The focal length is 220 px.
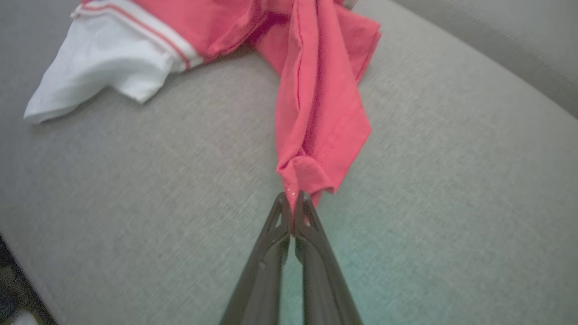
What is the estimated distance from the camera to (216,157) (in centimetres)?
16.7

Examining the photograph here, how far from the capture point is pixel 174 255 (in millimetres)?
143

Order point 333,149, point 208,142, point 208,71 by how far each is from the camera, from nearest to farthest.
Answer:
point 333,149, point 208,142, point 208,71

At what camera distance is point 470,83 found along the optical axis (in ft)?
0.74

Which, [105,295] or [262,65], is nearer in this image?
[105,295]

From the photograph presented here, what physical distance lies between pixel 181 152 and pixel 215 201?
48mm

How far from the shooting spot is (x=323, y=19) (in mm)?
143

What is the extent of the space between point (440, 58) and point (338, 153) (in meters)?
0.20

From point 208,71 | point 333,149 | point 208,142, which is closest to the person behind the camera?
point 333,149

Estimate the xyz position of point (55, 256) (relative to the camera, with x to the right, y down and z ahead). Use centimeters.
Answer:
(-15.8, 5.2, 14.3)

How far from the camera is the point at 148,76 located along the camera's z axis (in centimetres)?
18.0

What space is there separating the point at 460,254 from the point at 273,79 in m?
0.20

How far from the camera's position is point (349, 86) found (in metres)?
0.14

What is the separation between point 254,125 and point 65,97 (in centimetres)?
15.6

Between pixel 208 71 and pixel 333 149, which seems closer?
pixel 333 149

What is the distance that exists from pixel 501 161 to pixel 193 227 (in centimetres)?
26.7

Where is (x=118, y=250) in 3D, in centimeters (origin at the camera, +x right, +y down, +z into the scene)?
(-11.3, 4.6, 14.4)

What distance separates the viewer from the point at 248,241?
0.482 feet

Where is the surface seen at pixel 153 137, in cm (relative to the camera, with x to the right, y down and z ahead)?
(-10.6, -3.3, 17.2)

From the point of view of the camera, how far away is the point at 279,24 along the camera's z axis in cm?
18.8

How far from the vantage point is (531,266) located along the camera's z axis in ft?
0.52

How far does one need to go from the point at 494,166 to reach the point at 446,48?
0.13 meters
